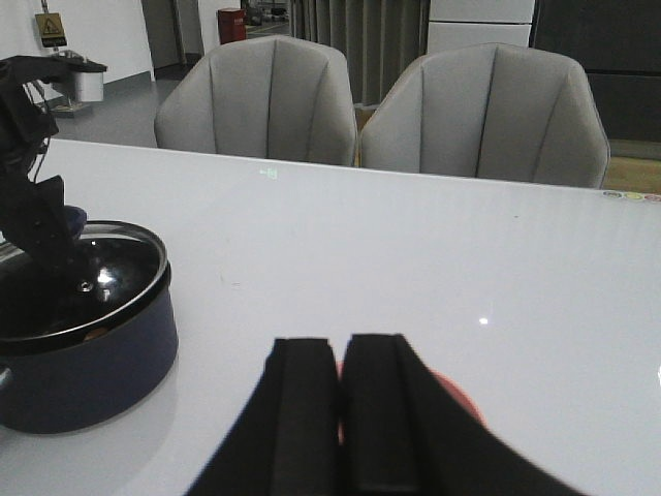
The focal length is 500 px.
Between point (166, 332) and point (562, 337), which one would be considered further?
point (562, 337)

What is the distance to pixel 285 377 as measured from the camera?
9.5 cm

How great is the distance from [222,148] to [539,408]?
0.950 m

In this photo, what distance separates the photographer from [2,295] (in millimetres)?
388

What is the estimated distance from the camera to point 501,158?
100.9 cm

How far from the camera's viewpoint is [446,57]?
1.025m

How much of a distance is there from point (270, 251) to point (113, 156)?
49.4 cm

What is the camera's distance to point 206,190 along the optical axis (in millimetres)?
802

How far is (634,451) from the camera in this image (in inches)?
14.30

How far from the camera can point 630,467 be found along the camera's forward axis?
352mm

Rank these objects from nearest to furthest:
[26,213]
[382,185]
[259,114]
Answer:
[26,213]
[382,185]
[259,114]

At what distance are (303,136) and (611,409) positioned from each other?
33.70 inches

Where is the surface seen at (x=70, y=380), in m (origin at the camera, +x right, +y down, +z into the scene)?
(-0.186, 0.101, 0.360)

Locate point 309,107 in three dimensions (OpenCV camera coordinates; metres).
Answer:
(-0.054, -0.280, 1.097)

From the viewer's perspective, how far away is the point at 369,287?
0.553 metres

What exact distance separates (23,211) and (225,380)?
0.204 metres

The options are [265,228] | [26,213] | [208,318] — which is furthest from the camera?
[265,228]

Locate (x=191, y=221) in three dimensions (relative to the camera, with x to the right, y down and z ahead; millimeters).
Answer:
(-200, -22, 709)

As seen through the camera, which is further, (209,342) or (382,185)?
(382,185)

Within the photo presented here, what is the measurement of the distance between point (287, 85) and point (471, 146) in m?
0.421

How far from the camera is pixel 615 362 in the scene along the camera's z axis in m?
0.442

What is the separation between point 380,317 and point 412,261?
0.371 ft
